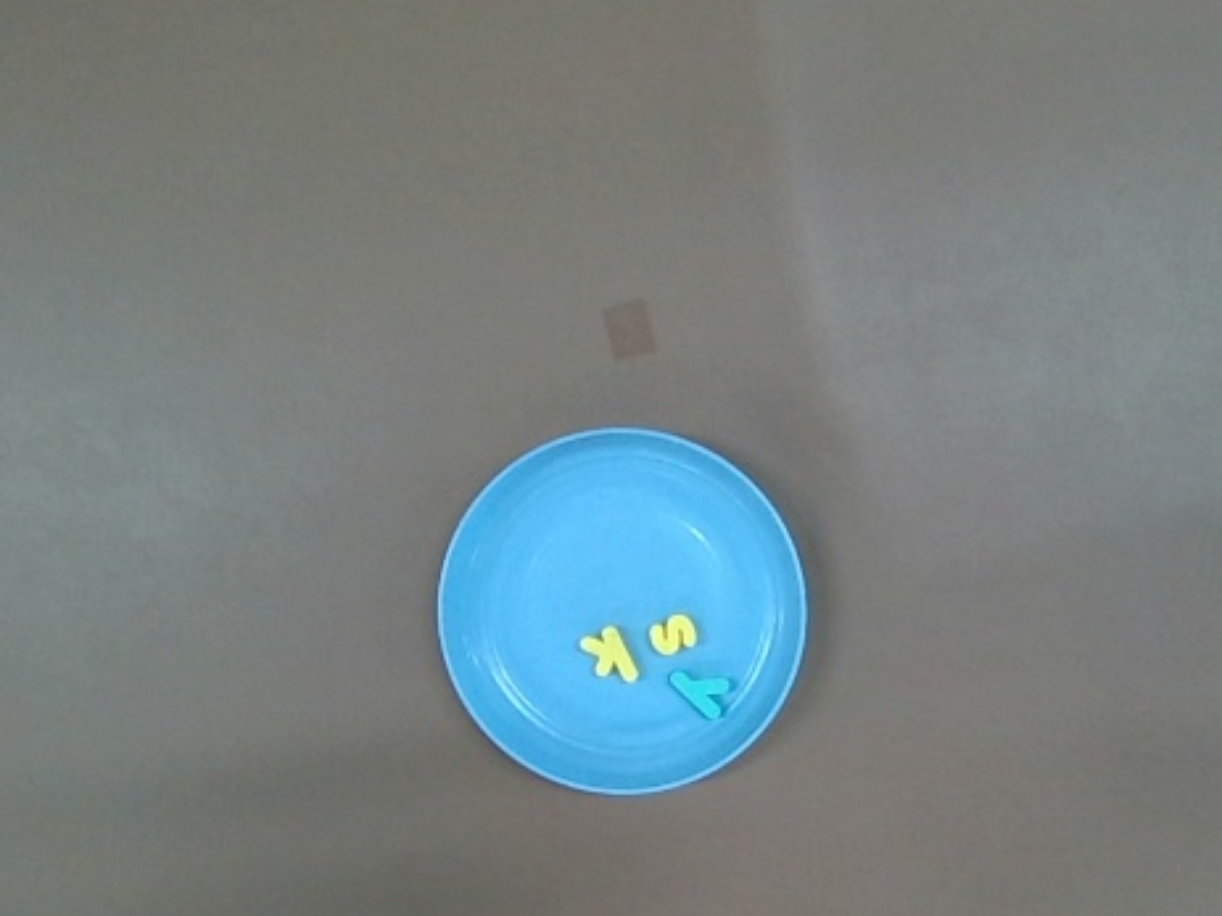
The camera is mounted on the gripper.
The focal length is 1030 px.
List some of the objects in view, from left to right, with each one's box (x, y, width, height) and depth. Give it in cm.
- blue plate: [438, 428, 370, 367], 56.6 cm
- yellow letter: [581, 626, 58, 58], 56.6 cm
- yellow letter: [649, 612, 50, 43], 56.6 cm
- blue letter: [668, 671, 63, 50], 56.6 cm

